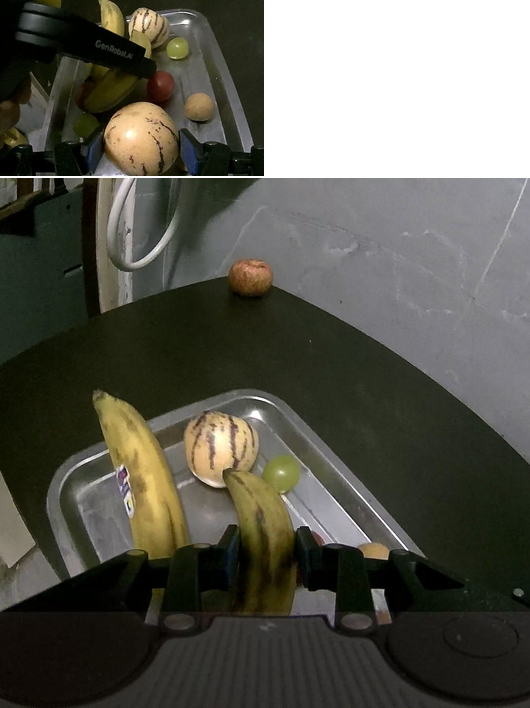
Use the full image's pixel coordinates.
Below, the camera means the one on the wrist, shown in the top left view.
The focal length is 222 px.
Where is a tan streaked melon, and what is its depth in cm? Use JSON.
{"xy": [141, 139], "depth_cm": 12.0}
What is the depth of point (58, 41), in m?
0.099
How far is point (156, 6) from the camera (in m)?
0.370
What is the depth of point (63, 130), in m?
0.234
